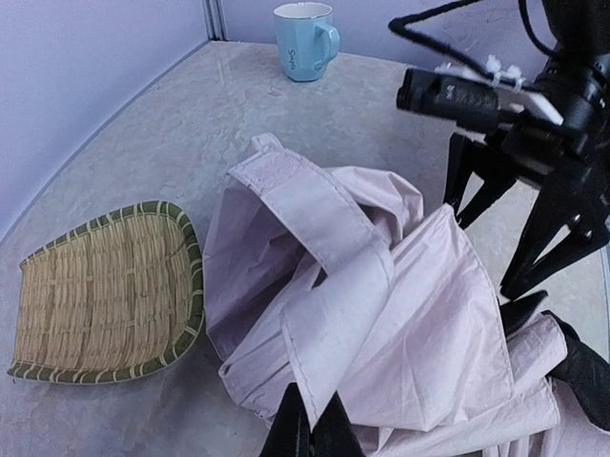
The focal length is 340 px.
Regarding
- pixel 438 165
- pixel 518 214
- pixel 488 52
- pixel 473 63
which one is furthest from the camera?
pixel 488 52

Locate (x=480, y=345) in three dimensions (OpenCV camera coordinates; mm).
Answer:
(72, 48, 121)

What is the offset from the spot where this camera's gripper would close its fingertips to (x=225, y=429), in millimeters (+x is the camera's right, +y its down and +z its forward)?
(-61, 97, 119)

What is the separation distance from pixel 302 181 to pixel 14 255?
1.347 ft

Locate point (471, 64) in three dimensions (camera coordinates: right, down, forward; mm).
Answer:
(82, -82, 140)

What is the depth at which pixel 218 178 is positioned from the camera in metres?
0.366

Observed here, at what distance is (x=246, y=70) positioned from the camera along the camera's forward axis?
52.2cm

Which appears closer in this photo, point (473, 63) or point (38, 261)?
point (473, 63)

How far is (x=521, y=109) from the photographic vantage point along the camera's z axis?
0.160 meters

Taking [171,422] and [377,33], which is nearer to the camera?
[171,422]

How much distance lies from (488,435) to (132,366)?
0.761 feet

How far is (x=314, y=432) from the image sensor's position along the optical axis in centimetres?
6.9

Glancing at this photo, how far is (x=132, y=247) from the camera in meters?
0.295

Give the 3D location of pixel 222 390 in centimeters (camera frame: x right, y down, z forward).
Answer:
(-6.3, 12.3, 23.1)

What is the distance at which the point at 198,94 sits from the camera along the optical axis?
483 mm

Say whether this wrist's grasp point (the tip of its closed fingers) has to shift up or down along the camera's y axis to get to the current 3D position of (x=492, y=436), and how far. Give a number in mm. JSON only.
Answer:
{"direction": "down", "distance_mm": 51}

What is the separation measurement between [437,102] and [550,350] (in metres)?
0.136

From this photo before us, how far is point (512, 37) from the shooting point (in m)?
0.460

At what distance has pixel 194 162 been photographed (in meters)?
0.384

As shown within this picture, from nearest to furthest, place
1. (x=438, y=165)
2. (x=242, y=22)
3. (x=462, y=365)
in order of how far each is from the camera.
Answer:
(x=462, y=365)
(x=438, y=165)
(x=242, y=22)

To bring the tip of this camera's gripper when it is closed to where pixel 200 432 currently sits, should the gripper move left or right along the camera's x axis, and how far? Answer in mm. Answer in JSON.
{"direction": "left", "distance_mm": 80}

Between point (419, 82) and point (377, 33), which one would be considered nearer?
point (419, 82)

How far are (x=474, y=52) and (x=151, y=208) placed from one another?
598mm

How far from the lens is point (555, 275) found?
0.272m

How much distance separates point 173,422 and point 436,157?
38.1cm

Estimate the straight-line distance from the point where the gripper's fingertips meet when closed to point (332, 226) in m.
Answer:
0.059

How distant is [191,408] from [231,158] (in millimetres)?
274
